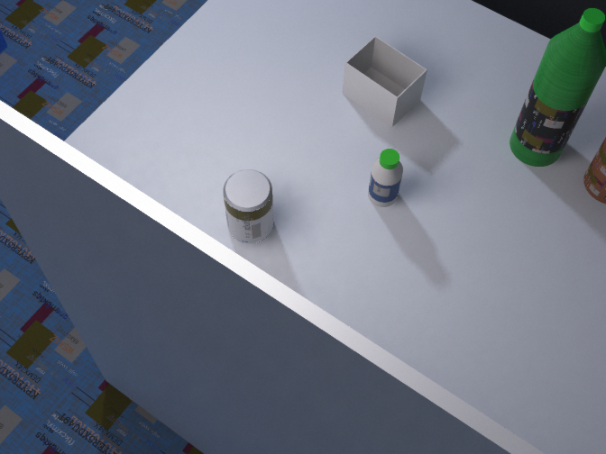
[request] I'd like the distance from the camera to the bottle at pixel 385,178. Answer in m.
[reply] 1.30 metres
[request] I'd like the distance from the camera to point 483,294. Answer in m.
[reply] 1.30 metres
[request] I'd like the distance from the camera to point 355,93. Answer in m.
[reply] 1.45 metres
